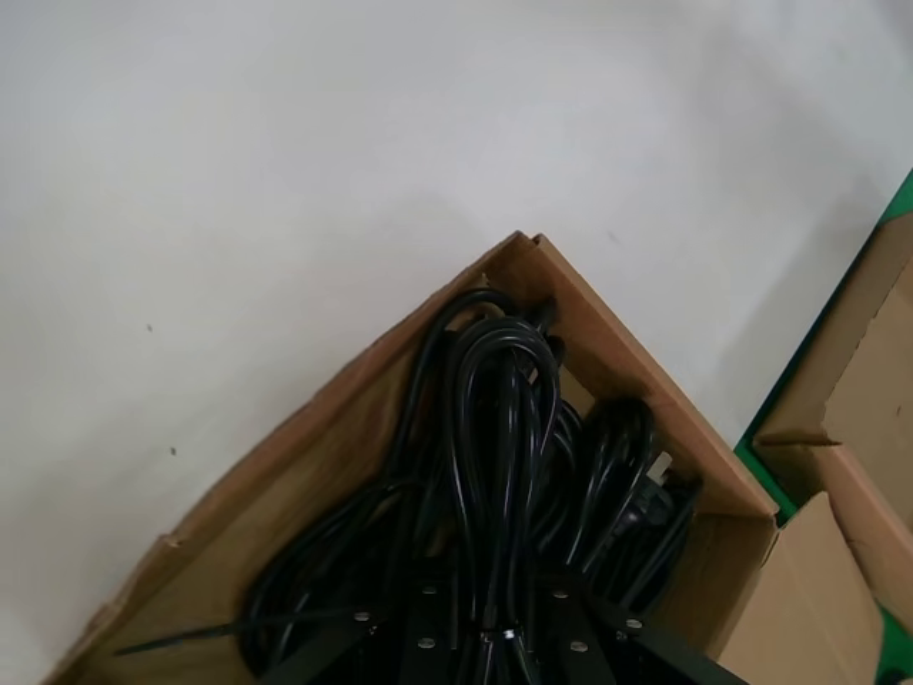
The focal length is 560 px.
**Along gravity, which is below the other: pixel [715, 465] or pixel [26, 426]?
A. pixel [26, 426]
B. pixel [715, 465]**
A

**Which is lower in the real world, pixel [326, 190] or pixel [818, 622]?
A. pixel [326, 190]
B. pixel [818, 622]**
A

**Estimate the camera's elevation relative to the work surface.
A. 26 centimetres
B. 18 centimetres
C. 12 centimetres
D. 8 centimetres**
A

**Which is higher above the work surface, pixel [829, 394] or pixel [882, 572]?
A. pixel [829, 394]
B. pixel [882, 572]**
A

